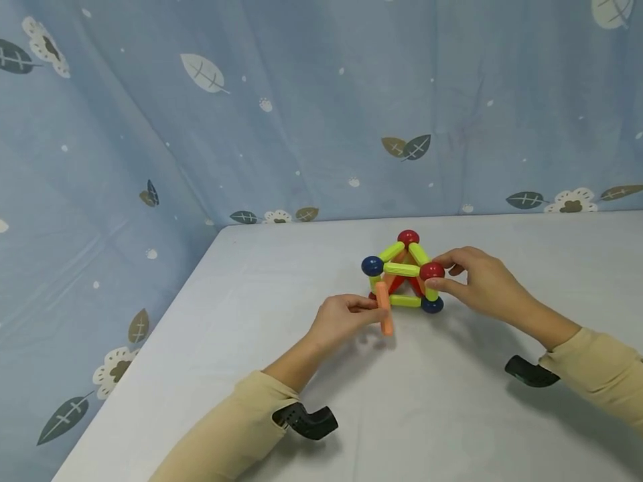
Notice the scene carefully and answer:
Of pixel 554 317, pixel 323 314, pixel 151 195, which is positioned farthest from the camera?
pixel 151 195

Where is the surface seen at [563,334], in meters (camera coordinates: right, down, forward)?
(0.240, 0.103, 0.304)

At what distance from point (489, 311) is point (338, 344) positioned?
0.588ft

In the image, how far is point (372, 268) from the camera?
1.499 feet

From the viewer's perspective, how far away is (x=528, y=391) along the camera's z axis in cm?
38.9

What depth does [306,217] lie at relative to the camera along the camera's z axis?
2.435 feet

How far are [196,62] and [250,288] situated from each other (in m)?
0.450

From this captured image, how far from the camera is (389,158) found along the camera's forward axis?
59.8cm

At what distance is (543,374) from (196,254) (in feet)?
2.305

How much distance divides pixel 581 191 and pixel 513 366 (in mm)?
458

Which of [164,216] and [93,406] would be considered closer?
[93,406]

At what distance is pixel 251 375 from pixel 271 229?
0.454 m

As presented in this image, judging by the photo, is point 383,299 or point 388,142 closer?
point 383,299

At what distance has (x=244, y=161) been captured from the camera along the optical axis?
66.0 cm

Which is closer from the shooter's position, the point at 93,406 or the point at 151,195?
the point at 93,406

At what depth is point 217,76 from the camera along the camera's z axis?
54.6 centimetres

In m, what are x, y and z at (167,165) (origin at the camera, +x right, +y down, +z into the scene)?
(-0.336, -0.182, 0.683)

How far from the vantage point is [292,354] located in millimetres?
369

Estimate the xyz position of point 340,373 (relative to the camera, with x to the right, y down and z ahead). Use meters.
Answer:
(0.027, 0.208, 0.437)

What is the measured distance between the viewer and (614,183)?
565 mm

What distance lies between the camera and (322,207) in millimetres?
714

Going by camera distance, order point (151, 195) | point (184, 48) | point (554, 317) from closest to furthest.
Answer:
point (554, 317) < point (184, 48) < point (151, 195)

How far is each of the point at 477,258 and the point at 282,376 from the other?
0.281 m
